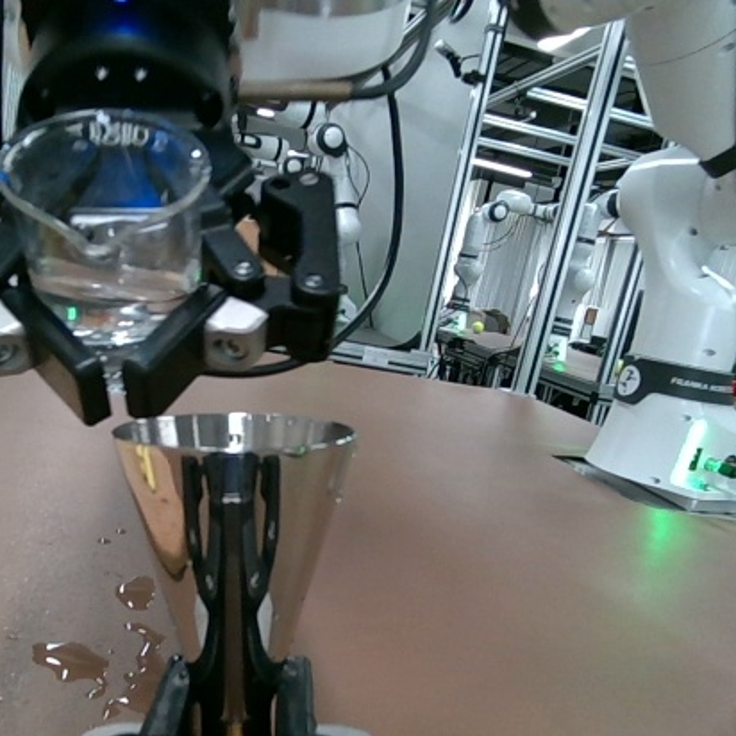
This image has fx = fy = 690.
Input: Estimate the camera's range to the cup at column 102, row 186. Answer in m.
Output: approx. 0.186 meters
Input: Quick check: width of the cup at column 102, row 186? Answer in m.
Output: approx. 0.051 meters
